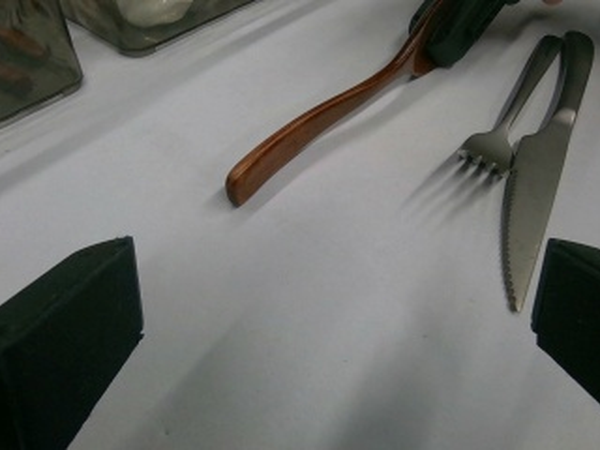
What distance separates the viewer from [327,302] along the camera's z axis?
0.443 feet

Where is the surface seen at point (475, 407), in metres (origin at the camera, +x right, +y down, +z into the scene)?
(0.052, 0.054, 0.120)

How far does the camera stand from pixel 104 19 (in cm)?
19.5

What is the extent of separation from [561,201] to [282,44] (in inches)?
6.39

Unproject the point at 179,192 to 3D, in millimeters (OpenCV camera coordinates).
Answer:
(-46, -13, 156)

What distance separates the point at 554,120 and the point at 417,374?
0.16 meters

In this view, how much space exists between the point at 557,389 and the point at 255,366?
0.308 feet

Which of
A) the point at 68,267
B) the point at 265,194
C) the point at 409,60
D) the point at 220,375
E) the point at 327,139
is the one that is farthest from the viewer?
the point at 409,60

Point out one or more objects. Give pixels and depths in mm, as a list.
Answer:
- spoon [325, 117]: 183 mm

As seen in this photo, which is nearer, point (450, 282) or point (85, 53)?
point (450, 282)

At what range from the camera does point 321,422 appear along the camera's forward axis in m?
0.11

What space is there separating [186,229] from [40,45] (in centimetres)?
9.7

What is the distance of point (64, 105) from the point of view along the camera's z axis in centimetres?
17.8

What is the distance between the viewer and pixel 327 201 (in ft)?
0.53

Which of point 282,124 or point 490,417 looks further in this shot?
point 282,124

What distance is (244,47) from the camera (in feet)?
0.72

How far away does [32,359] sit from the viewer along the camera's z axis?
58mm

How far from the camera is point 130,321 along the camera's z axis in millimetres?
81
